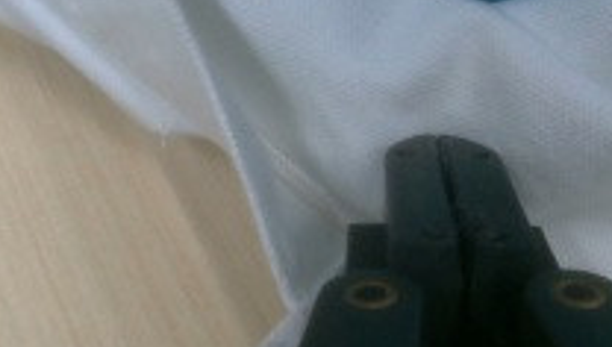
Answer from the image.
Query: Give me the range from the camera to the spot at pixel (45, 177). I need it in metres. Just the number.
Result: 0.131
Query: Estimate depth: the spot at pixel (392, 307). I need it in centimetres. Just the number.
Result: 6.9
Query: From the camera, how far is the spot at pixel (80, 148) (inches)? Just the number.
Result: 5.3
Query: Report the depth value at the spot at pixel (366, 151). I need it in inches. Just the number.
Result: 4.7
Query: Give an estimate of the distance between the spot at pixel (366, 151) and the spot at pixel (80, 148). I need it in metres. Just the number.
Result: 0.059
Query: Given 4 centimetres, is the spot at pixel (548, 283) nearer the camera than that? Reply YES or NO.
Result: NO
